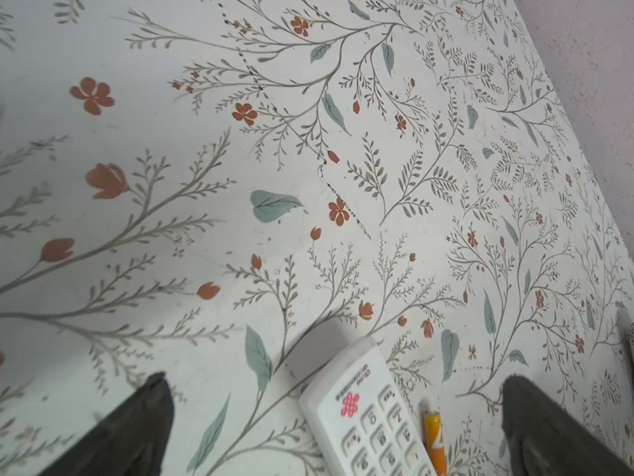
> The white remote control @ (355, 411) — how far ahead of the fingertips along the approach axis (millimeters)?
50 mm
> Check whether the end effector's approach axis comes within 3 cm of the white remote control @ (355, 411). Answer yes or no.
no
